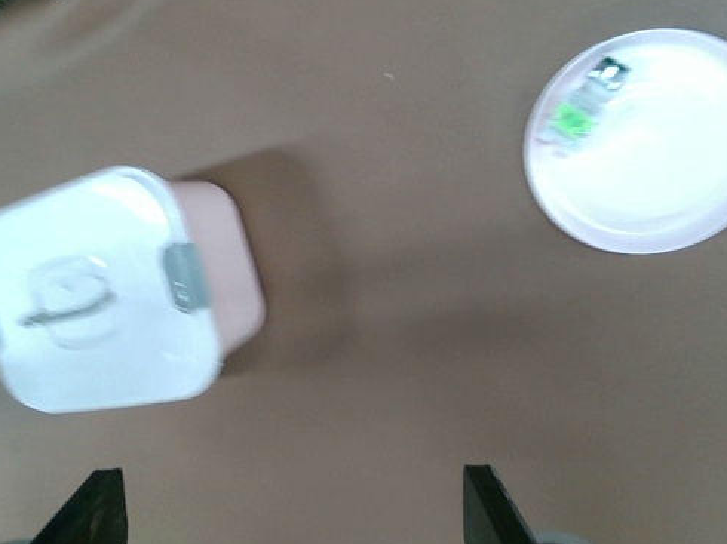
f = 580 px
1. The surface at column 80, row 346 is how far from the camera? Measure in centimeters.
The surface at column 80, row 346 sits about 60.3 centimeters away.
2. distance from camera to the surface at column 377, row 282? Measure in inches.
Its depth is about 24.6 inches.
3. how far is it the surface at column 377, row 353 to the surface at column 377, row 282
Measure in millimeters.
Approximately 82 millimeters.
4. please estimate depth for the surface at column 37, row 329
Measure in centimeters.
It's 62.4 centimeters away.
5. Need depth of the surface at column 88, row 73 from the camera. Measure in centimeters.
Somewhere near 71.1 centimeters.
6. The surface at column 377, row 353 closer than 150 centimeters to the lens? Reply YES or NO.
YES.
